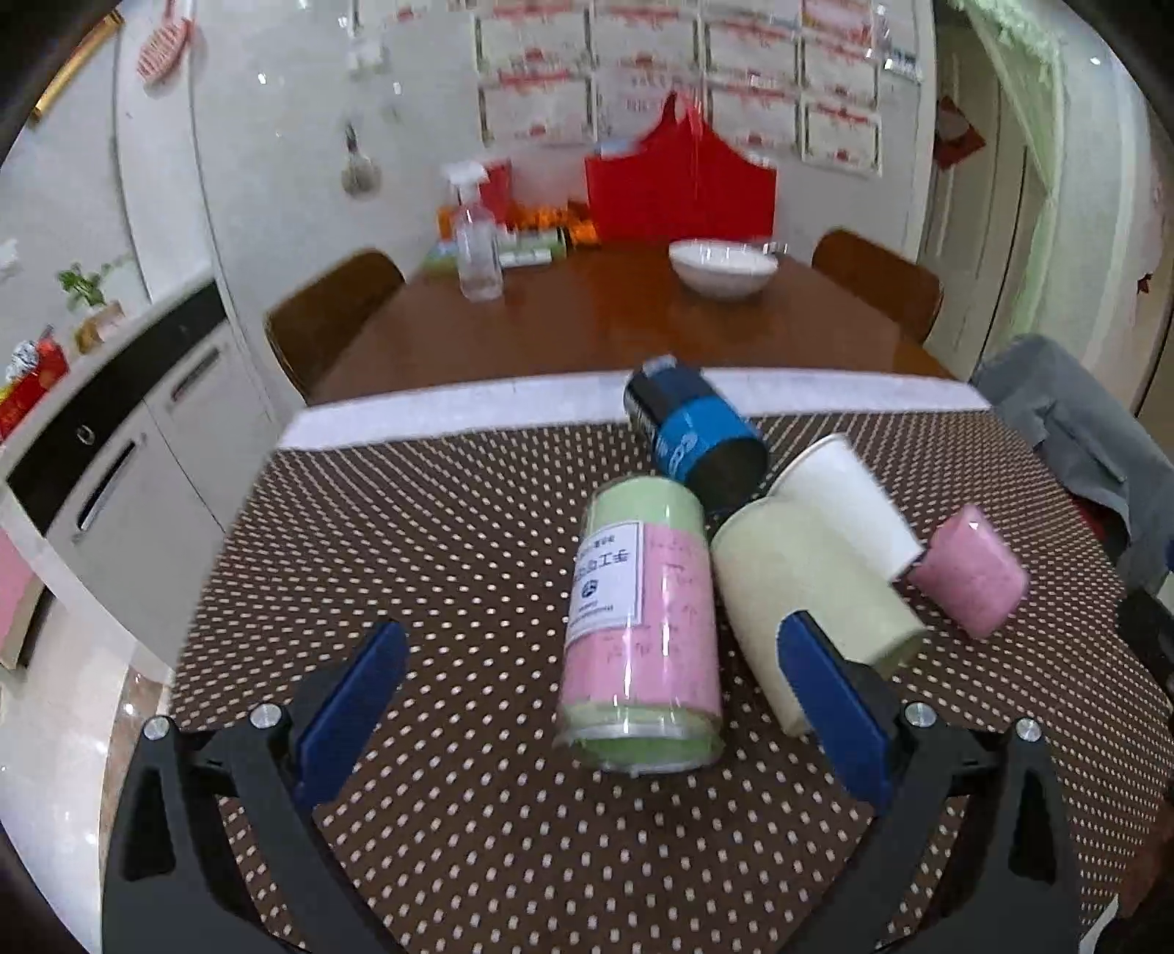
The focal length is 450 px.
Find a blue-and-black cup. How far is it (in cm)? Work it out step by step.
Position in the image: (693, 433)
Edge pixels: (657, 469), (729, 404)
Size in pixels = √((729 − 657)² + (469 − 404)²) = 97 px
True size ≈ 6.3 cm
Distance from the camera = focal length × true size ÷ size in pixels = 450 × 6.3 ÷ 97 = 29.2 cm
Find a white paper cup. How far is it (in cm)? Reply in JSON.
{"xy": [843, 499], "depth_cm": 22.0}
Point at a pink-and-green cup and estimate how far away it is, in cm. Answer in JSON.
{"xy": [637, 623], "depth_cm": 16.7}
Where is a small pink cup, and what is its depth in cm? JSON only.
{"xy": [969, 572], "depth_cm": 18.9}
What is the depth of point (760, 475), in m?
0.251
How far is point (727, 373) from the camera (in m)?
0.427
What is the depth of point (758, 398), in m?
0.394
